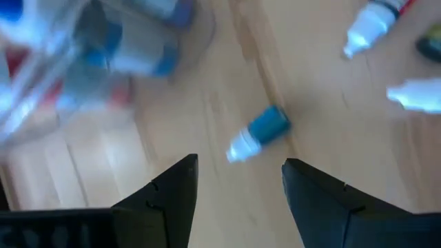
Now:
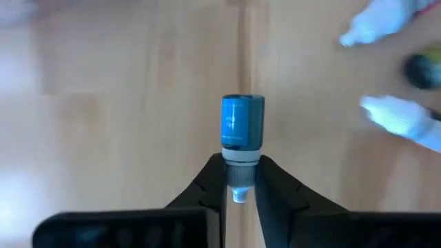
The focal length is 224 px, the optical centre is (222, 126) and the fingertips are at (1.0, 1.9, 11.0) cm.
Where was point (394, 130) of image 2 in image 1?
[430, 109]
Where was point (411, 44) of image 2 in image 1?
[417, 30]
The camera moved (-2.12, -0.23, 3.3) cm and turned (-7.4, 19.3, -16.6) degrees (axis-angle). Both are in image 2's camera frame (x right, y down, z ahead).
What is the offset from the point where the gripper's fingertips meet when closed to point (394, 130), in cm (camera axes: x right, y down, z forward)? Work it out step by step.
Same point in image 1: (430, 109)
Lens distortion: small
With the camera's turn undone = (430, 109) rotated by (7.4, -19.3, 16.6) degrees = (321, 125)
Parallax in x = 321 - 394 = -73 px
Pixels from centre = 321 - 222 = 99 px
Depth = (focal length · move right - pixels from centre · move ahead) / parallax = (224 · (-2.12) - 99 · 3.3) / (-73) = (-474.88 - 326.7) / (-73) = -801.58 / (-73) = 11.0 cm
Right of the camera ≈ 8.6 cm
Down from the camera ≈ 0.2 cm
From the fingertips = (right, down, depth) - fingertips = (8.6, 0.2, 11.0) - (1.0, 1.9, 11.0) = (7.6, -1.7, 0.0) cm
Between the fingers? no
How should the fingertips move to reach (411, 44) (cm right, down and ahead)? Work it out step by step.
Same point in image 1: (417, 30)
Lens distortion: small
With the camera's turn undone = (417, 30) rotated by (7.4, -19.3, 16.6) degrees = (335, 60)
Parallax in x = 335 - 411 = -76 px
Pixels from centre = 335 - 222 = 113 px
Depth = (focal length · move right - pixels from centre · move ahead) / parallax = (224 · (-2.12) - 113 · 3.3) / (-76) = (-474.88 - 372.9) / (-76) = -847.78 / (-76) = 11.2 cm
Right of the camera ≈ 9.6 cm
Down from the camera ≈ -4.2 cm
From the fingertips = (right, down, depth) - fingertips = (9.6, -4.2, 11.2) - (1.0, 1.9, 11.0) = (8.6, -6.1, 0.2) cm
Between the fingers? no
